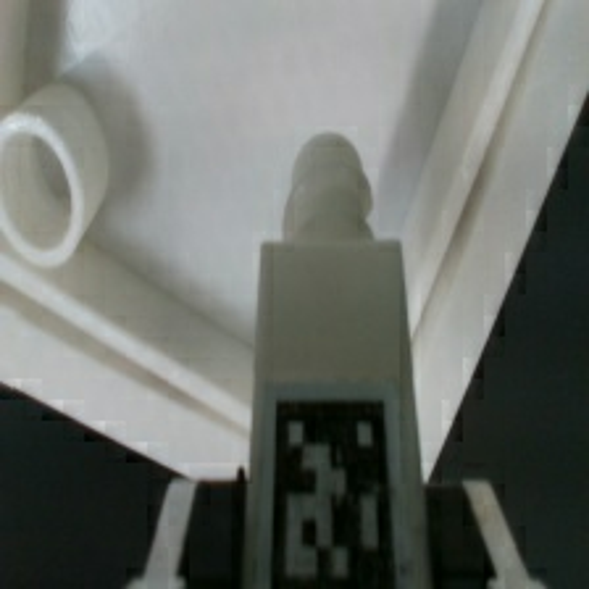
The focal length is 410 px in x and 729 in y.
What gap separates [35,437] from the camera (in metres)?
0.21

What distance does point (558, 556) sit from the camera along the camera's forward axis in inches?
9.51

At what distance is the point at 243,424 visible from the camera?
179 mm

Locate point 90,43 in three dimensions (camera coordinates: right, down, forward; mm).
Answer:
(-80, -54, 161)

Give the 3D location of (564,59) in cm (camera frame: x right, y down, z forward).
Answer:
(8.6, -4.2, 13.6)

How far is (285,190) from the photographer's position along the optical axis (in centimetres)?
17.8

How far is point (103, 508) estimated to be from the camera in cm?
22.7

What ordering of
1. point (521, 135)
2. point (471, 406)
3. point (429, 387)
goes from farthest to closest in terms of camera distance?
point (471, 406) → point (429, 387) → point (521, 135)

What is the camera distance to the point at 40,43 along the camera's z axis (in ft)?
0.53

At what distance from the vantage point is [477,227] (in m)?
0.15

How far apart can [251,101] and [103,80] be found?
5.8 centimetres

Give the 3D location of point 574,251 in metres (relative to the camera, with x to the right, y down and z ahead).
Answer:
(0.125, -0.010, 0.189)

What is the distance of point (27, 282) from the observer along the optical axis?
0.530ft

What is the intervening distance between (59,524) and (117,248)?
10.7 cm

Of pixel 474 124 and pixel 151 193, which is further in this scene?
pixel 151 193

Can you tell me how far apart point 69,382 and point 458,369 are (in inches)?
6.21

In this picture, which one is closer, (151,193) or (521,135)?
(521,135)

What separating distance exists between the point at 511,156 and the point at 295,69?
0.265 feet

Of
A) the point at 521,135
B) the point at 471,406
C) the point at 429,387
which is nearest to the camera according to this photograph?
the point at 521,135

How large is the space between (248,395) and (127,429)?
0.05 metres

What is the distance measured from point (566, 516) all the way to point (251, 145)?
0.686 ft

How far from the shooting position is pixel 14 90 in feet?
0.53
